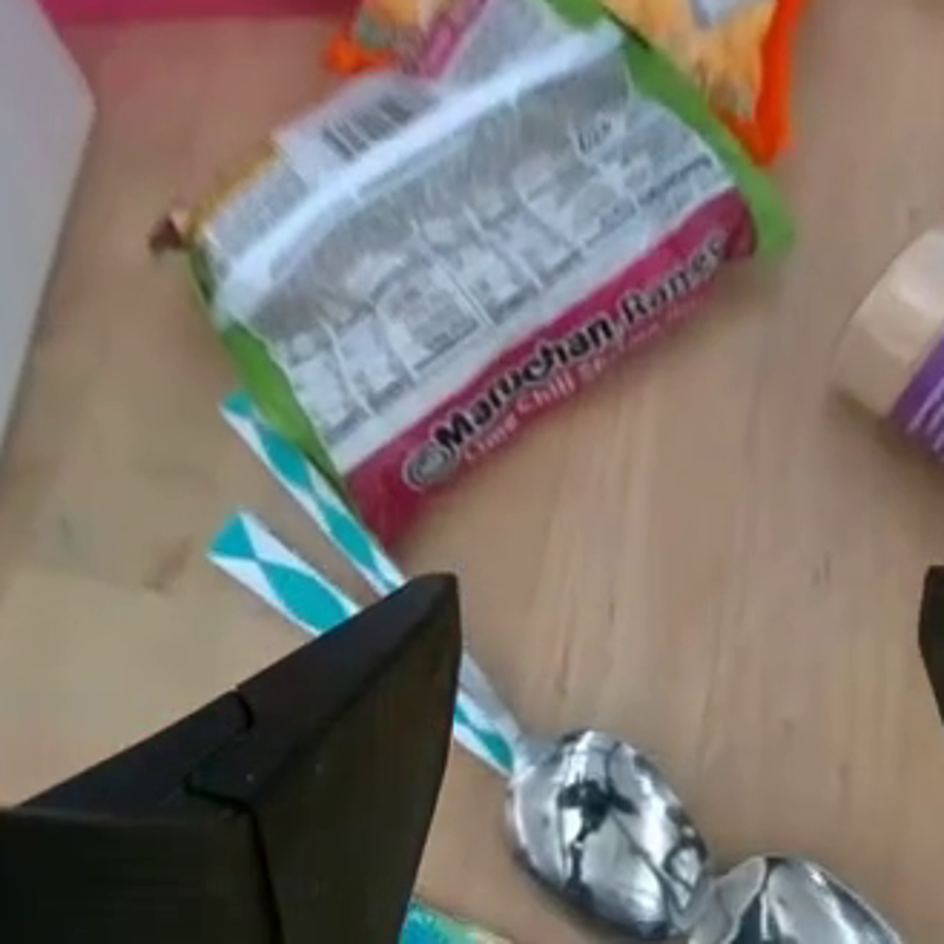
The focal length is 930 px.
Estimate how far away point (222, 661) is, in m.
0.233
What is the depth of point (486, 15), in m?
0.260
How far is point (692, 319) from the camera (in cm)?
26.1
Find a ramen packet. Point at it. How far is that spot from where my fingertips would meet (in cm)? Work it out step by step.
Where the fingertips would meet: pixel (684, 598), depth ≈ 11.0 cm
Ramen packet: pixel (492, 253), depth ≈ 22.6 cm
Forward = object depth - fingertip depth = 22.6 - 11.0 = 11.6 cm
Right of the fingertips ≈ -3.6 cm
Down from the fingertips ≈ -6.3 cm
Total distance = √(forward² + right² + down²) = √(11.6² + (-3.6)² + (-6.3)²) = 13.7 cm
